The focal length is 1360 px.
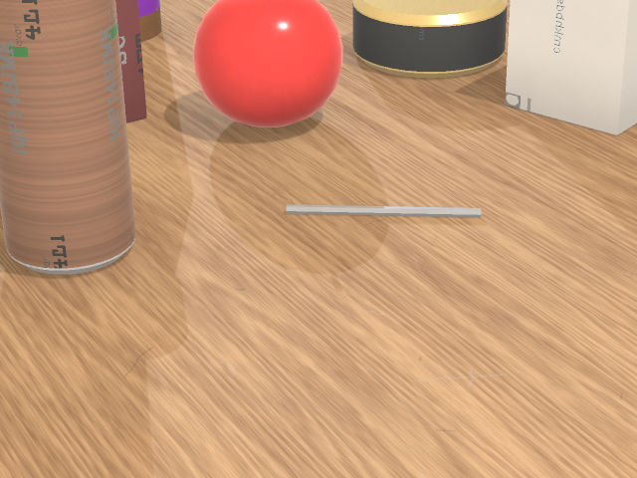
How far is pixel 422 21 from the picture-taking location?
0.714 m

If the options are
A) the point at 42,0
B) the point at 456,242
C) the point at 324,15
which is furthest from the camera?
the point at 324,15

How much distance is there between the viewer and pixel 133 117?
26.83 inches

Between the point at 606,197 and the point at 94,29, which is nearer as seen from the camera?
the point at 94,29

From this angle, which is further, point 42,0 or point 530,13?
point 530,13

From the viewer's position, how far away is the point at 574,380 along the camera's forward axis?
46.9 cm

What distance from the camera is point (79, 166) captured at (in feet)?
1.702

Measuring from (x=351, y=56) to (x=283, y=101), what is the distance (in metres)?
0.133

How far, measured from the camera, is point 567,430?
1.453ft

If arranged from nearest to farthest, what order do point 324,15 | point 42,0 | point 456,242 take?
point 42,0 < point 456,242 < point 324,15

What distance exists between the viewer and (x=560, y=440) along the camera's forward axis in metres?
0.438

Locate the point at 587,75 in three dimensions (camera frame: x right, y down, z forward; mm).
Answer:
(130, -79, 654)

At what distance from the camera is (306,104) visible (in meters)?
0.648

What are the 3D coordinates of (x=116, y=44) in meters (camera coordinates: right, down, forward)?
(-0.077, -0.074, 0.518)

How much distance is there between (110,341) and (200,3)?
0.402m

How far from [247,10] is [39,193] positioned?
0.536ft

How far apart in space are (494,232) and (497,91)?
16.3 cm

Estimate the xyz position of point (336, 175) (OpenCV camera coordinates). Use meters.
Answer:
(0.008, -0.029, 0.622)

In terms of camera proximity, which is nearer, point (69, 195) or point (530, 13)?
point (69, 195)

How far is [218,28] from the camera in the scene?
25.17 inches

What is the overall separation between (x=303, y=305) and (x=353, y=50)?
0.276 m

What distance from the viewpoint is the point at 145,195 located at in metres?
0.606

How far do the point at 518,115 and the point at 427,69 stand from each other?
0.066 m
